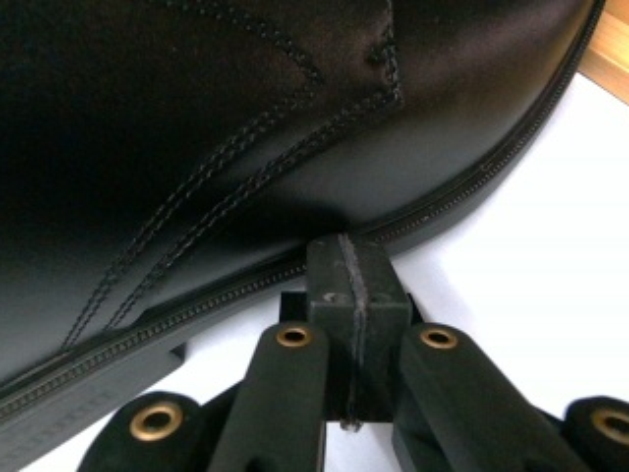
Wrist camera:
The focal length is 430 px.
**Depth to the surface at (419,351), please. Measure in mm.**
67 mm

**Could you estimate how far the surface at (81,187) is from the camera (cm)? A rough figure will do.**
7 cm

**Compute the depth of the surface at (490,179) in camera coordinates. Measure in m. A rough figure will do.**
0.12 m

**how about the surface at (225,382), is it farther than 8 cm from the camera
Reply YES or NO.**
YES

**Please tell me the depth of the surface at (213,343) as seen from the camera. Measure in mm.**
119 mm

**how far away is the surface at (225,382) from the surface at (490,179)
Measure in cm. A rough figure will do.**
9 cm

